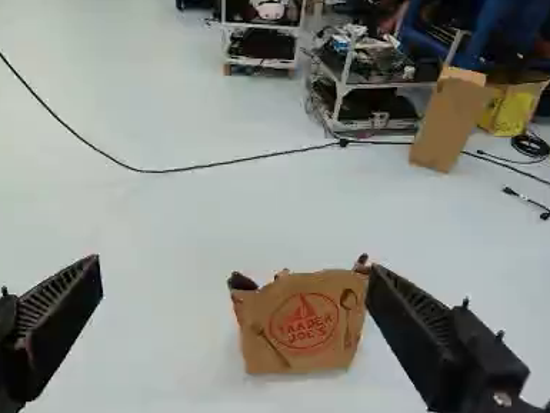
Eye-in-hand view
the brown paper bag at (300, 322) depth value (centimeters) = 87.3
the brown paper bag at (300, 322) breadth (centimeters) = 32.5
